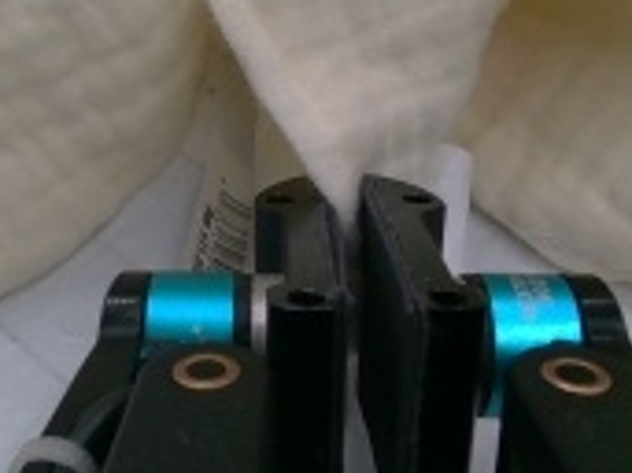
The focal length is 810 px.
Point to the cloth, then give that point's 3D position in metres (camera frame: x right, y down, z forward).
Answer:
(367, 1), at (0.006, -0.027, 0.091)

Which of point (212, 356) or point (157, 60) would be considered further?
point (157, 60)

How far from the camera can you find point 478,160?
119 millimetres

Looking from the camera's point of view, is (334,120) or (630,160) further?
(630,160)

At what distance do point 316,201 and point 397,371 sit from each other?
24 millimetres

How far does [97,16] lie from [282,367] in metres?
0.05

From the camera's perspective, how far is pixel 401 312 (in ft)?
0.26

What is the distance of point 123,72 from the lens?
107 millimetres

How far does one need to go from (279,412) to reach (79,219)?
0.06m

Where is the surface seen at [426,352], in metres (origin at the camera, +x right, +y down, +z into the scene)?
(0.010, 0.011, 0.076)

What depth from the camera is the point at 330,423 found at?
78mm

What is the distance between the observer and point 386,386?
0.08 metres

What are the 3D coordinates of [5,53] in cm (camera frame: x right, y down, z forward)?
(-4.0, -2.3, 9.9)

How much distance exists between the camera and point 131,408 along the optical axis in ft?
0.21

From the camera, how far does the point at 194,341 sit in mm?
81

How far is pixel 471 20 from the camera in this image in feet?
0.31

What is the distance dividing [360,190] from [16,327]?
0.06 metres

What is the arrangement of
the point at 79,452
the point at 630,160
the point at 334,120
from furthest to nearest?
the point at 630,160 > the point at 334,120 > the point at 79,452
